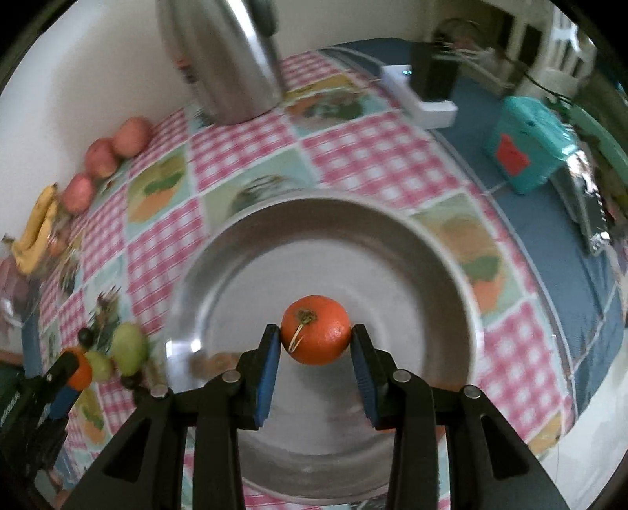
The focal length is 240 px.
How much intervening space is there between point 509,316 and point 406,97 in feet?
0.843

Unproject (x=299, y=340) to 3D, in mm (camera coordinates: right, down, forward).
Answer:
(-7, 33, 111)

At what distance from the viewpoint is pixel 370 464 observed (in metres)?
0.134

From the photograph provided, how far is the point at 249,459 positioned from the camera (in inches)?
5.55

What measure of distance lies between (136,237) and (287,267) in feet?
0.682

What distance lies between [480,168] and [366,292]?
19.0 cm

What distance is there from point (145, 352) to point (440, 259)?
272 millimetres

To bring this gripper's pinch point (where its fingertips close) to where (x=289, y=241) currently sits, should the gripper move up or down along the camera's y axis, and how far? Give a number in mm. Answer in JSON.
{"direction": "up", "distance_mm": 60}

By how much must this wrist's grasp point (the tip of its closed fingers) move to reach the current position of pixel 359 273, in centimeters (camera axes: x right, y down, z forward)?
(3.5, -3.4, 5.7)

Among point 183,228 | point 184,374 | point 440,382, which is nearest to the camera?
point 440,382

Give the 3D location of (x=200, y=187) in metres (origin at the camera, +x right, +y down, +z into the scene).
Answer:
(-0.127, -0.093, 0.241)

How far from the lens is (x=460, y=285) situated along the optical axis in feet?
0.460

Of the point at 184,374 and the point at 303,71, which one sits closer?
the point at 184,374

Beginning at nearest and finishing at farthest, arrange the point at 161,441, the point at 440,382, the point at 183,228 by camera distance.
1. the point at 161,441
2. the point at 440,382
3. the point at 183,228

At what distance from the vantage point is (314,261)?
0.639 ft

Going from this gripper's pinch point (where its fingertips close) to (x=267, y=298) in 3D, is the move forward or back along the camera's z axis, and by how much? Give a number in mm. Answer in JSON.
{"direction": "forward", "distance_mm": 64}

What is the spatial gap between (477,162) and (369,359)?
9.68 inches

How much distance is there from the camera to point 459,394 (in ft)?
0.219

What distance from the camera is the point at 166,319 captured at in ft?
0.552

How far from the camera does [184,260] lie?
0.217 meters

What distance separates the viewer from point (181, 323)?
17.4 centimetres

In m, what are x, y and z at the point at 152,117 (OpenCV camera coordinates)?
(-0.297, -0.282, 0.304)

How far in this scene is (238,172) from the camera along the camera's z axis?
23.6cm

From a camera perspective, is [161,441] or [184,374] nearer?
[161,441]

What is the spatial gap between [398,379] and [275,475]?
0.474ft

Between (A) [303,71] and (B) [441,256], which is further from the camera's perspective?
(A) [303,71]

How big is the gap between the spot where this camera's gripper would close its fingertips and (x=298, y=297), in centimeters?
6.5
